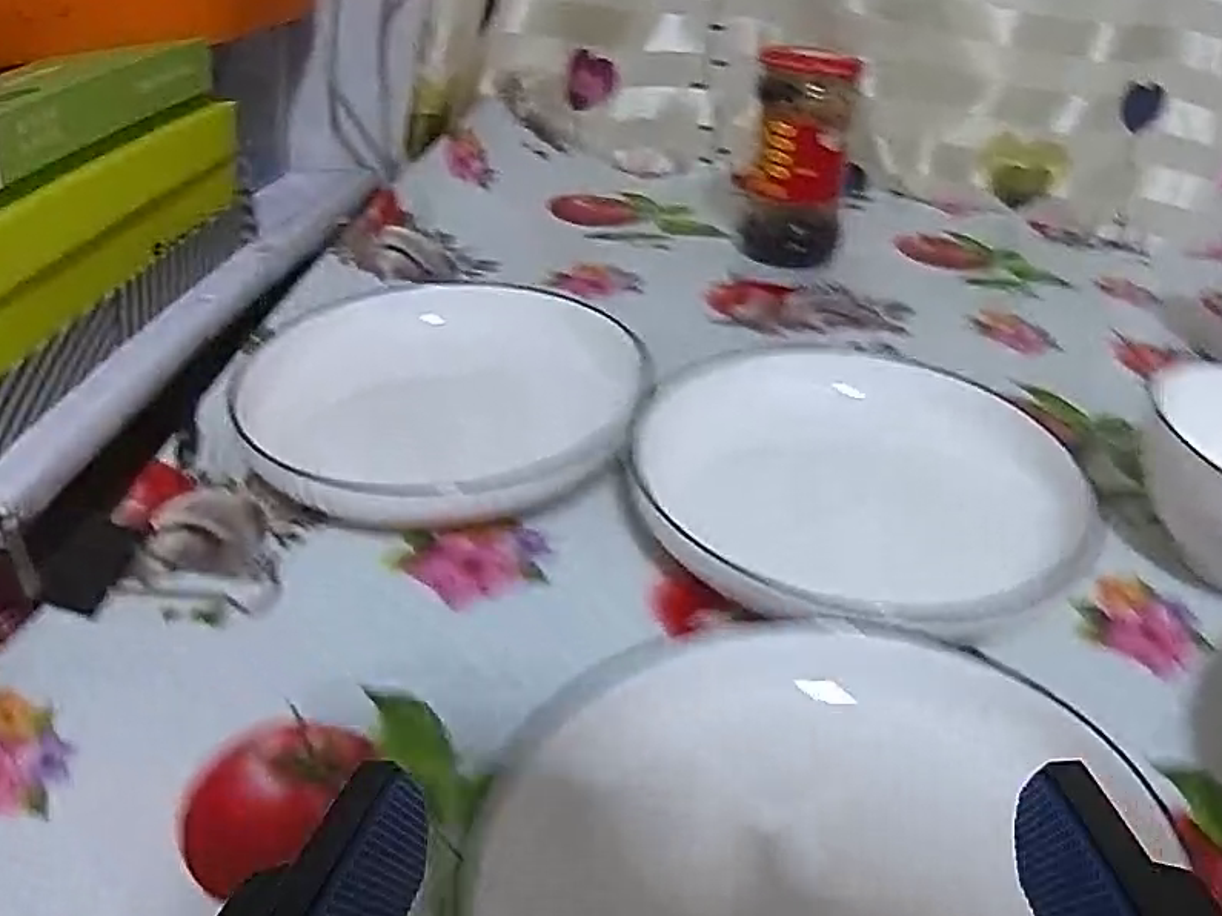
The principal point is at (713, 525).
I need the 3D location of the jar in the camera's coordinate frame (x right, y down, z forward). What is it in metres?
(0.049, -0.220, 0.536)
